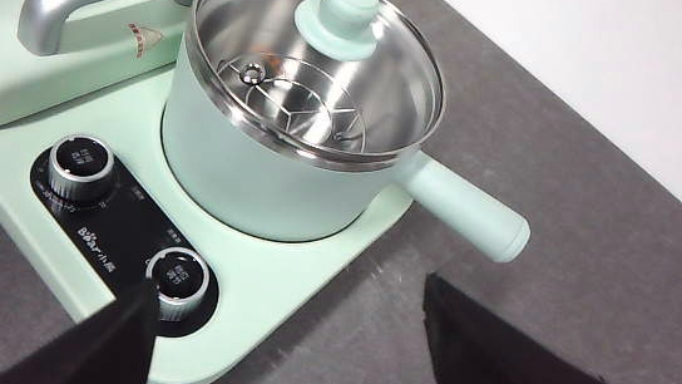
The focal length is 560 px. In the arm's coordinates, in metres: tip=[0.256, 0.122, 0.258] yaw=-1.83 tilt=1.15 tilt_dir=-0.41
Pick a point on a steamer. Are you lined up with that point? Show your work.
Steamer: at (257, 176)
Going straight down, the gripper lands: below the image
Gap right in the image ≈ 0.020 m
Gap up in the image ≈ 0.137 m
Image right, in the arm's axes = (cos(yaw), sin(yaw)) = (cos(-1.83), sin(-1.83)) = (-0.256, -0.967)
Image up, in the arm's axes = (-sin(yaw), cos(yaw)) = (0.967, -0.256)
Move = gap right × image right + gap up × image up = 0.020 × (-0.256, -0.967) + 0.137 × (0.967, -0.256) = (0.127, -0.054) m
New position = tip + move = (0.256, 0.122) + (0.127, -0.054) = (0.383, 0.068) m
Distance to move = √(0.127² + (-0.054)²) = 0.138 m
Lined up (within 0.02 m)? 0.138 ≥ 0.02, so no
